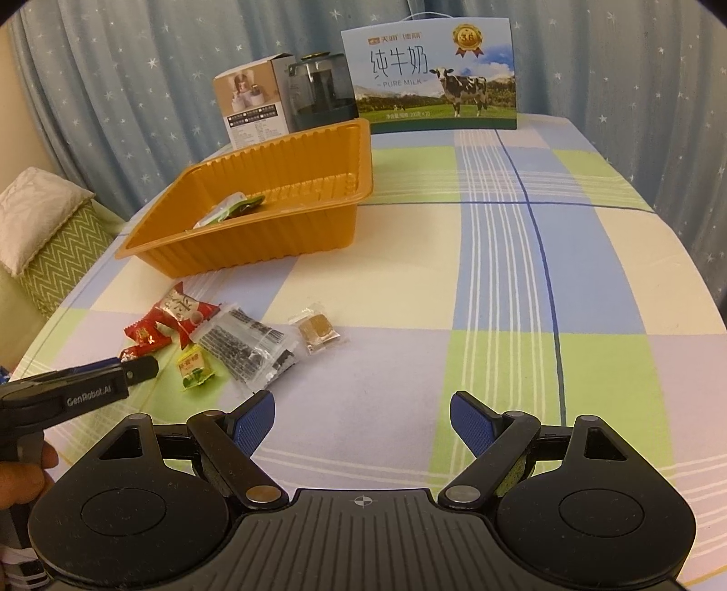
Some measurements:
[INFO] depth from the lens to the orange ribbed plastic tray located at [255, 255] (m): 0.31
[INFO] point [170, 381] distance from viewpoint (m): 0.24
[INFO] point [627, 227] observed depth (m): 0.26
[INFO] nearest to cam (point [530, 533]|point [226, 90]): point [530, 533]
